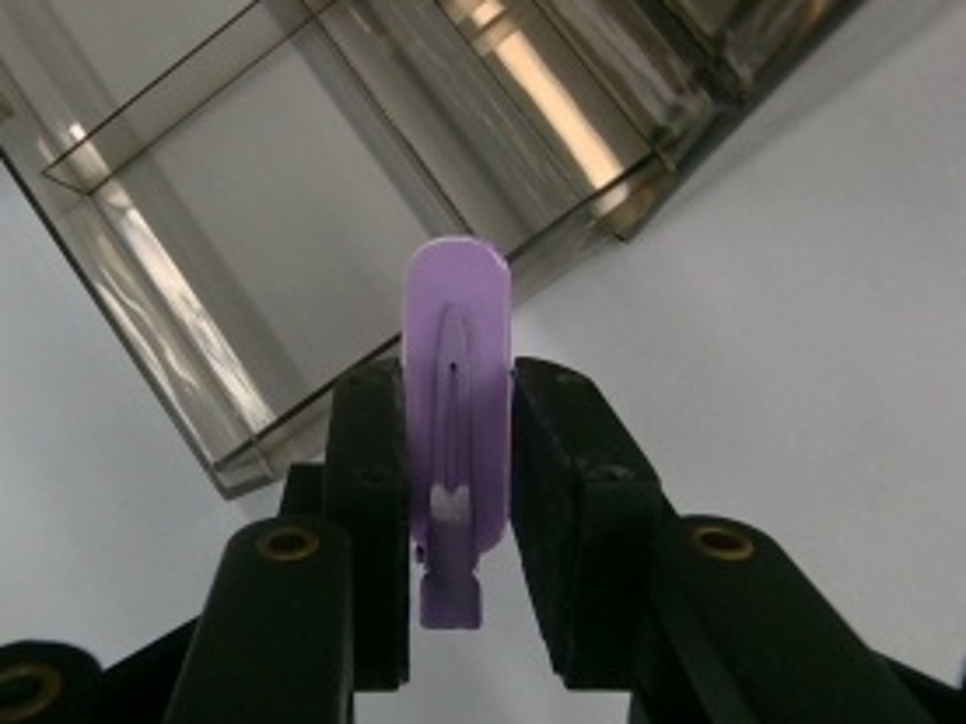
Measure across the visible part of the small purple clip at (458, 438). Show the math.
Real size ≈ 4.5 cm
Edges: (452, 239), (464, 627)
Apparent size = √((464 − 452)² + (627 − 239)²) = 388 px
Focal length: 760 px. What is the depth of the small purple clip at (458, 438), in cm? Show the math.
Distance from the camera = focal length × real size / apparent size = 760 × 4.5 / 388 = 8.8 cm
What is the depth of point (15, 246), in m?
0.175
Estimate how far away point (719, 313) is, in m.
0.158
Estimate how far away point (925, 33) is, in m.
0.154
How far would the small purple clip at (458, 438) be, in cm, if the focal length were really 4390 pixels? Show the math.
Distance from the camera = focal length × real size / apparent size = 4390 × 4.5 / 388 = 50.9 cm
